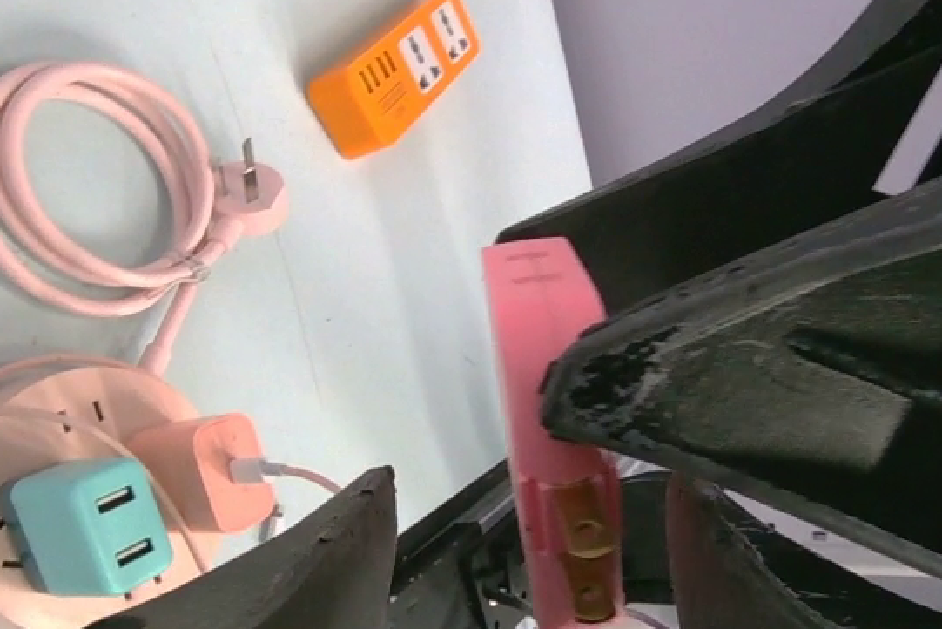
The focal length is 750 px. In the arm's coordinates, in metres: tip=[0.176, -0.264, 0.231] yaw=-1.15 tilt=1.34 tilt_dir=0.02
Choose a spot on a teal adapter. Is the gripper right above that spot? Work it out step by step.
Teal adapter: pixel (79, 511)
Where the gripper would land: (529, 485)
Gap right in the image ≈ -0.003 m
Gap up in the image ≈ 0.001 m
Image right, in the arm's axes = (cos(yaw), sin(yaw)) = (cos(-1.15), sin(-1.15)) = (0.408, -0.913)
Image up, in the arm's axes = (-sin(yaw), cos(yaw)) = (0.913, 0.408)
Move = gap right * image right + gap up * image up = -0.003 * (0.408, -0.913) + 0.001 * (0.913, 0.408) = (0.000, 0.003) m
Goal = tip + move = (0.176, -0.264) + (0.000, 0.003) = (0.176, -0.261) m
Distance to move = sqrt(0.000^2 + 0.003^2) = 0.003 m
Lined up (within 0.02 m)? 0.003 < 0.02, so yes
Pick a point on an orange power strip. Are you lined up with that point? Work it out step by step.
Orange power strip: pixel (376, 91)
Where the gripper would land: (529, 485)
Gap right in the image ≈ 0.149 m (as if seen from straight overhead; perspective puts the point's pixel left of the landing spot)
Gap up in the image ≈ 0.252 m
Image right, in the arm's axes = (cos(yaw), sin(yaw)) = (cos(-1.15), sin(-1.15)) = (0.408, -0.913)
Image up, in the arm's axes = (-sin(yaw), cos(yaw)) = (0.913, 0.408)
Move = gap right * image right + gap up * image up = 0.149 * (0.408, -0.913) + 0.252 * (0.913, 0.408) = (0.291, -0.033) m
Goal = tip + move = (0.176, -0.264) + (0.291, -0.033) = (0.467, -0.297) m
Distance to move = sqrt(0.291^2 + (-0.033)^2) = 0.293 m
Lined up (within 0.02 m)? 0.293 >= 0.02, so no
